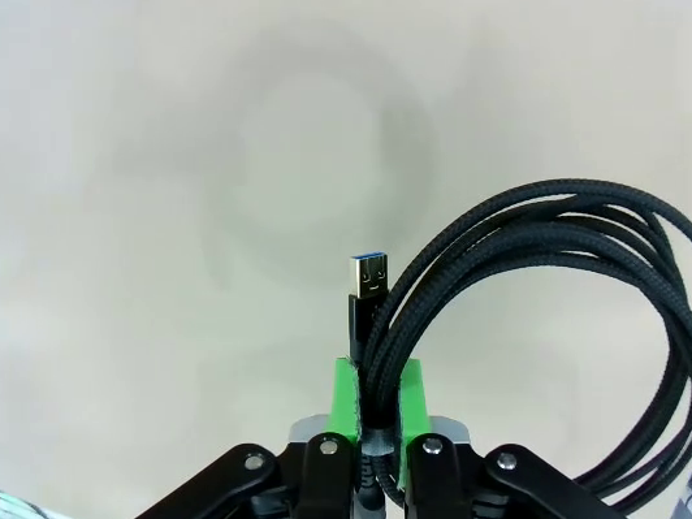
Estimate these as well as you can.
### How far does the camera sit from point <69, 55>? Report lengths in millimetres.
261 mm

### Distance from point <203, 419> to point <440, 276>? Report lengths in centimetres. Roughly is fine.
26 cm

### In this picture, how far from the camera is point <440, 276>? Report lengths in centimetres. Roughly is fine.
12 cm

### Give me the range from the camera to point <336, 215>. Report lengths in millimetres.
279 mm

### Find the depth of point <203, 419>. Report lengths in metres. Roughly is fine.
0.32 m

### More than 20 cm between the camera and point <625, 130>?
yes

